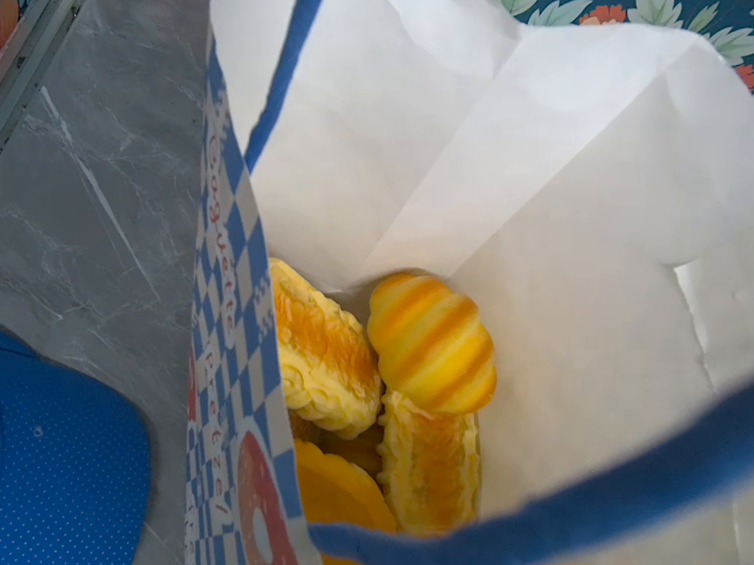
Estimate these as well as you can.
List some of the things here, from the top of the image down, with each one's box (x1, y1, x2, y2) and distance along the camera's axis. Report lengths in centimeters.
- yellow striped bread roll: [270, 258, 382, 439], 30.1 cm
- yellow pastry: [367, 273, 496, 414], 29.9 cm
- yellow pastry: [379, 389, 481, 536], 30.9 cm
- yellow pastry: [313, 424, 383, 478], 33.3 cm

